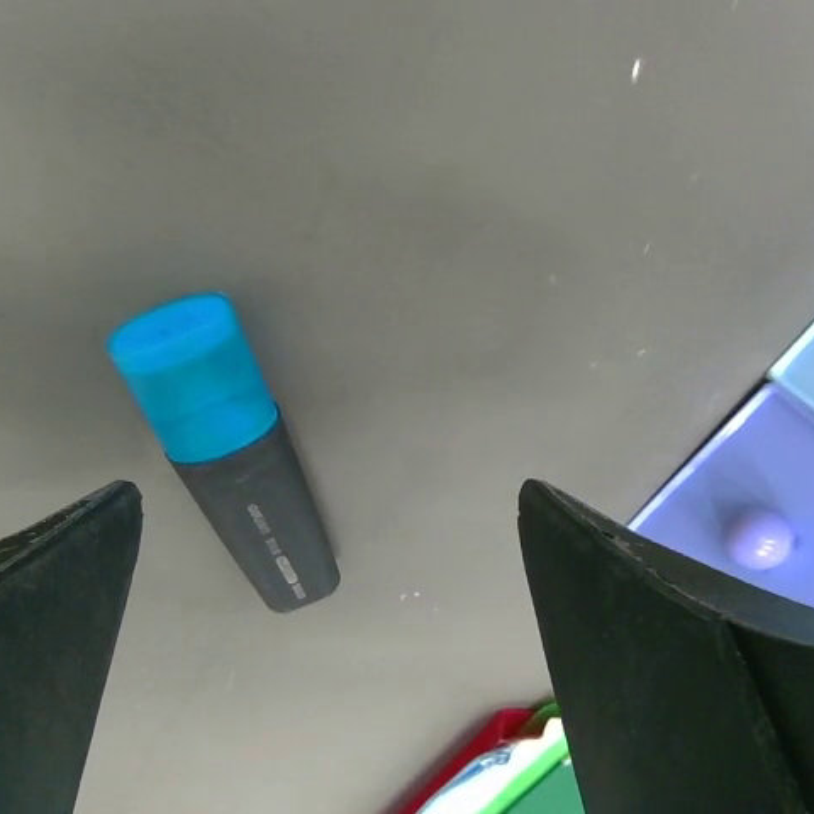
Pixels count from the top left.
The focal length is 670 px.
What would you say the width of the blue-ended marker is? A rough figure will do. Around 1 inch, I'd say.
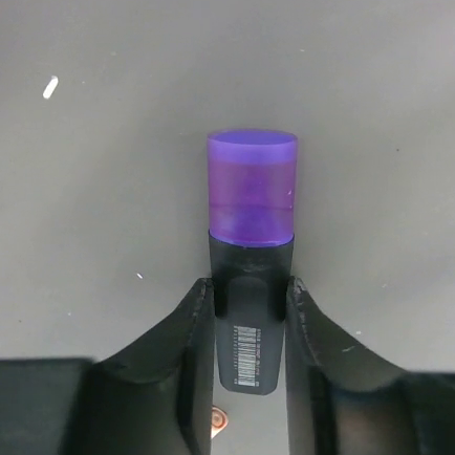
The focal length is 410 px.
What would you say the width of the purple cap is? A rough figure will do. Around 1 inch, I'd say.
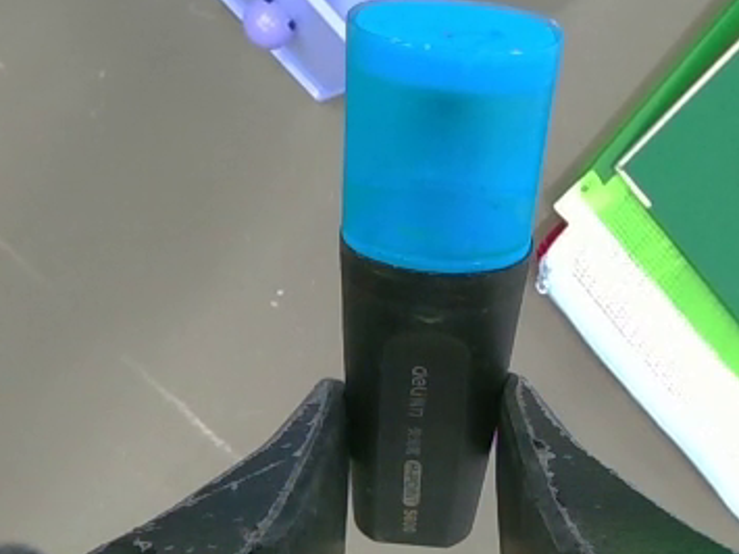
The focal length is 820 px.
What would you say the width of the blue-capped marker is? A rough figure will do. Around 1 inch, I'd say.
